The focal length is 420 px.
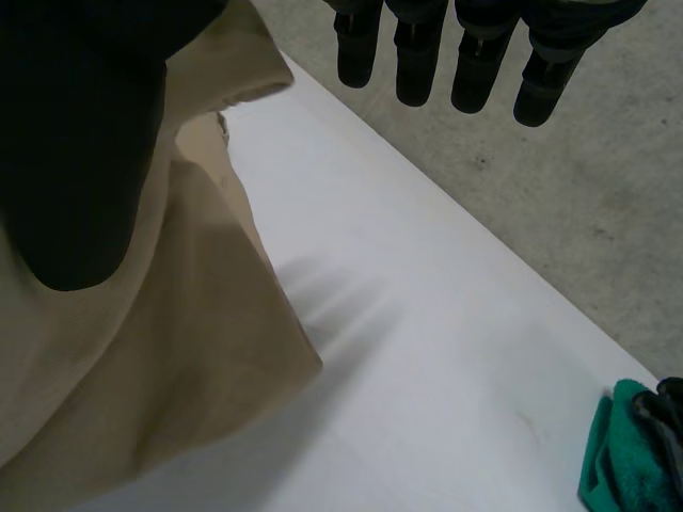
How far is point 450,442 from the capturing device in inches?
10.73

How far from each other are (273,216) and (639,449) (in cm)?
32.6

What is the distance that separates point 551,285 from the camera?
0.67 metres

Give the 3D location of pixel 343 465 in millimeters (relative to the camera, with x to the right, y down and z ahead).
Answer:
(3, 110, 216)

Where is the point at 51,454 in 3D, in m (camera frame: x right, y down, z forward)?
(-0.099, 0.070, 0.144)

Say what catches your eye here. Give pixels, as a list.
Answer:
- garment (183, 353)

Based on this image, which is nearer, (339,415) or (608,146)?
(339,415)

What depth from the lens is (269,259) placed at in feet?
1.00

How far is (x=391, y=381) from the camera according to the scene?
283 millimetres

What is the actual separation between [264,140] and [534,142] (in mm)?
421

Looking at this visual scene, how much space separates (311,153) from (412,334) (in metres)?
0.25

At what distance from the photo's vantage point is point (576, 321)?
606 millimetres

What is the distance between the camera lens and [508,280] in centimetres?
56.5

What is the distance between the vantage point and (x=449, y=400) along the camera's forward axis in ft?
0.99

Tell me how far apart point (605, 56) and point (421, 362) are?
0.52 meters

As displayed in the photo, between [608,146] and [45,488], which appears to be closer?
[45,488]

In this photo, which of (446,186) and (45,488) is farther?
(446,186)

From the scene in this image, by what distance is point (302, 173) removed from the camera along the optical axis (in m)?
0.44
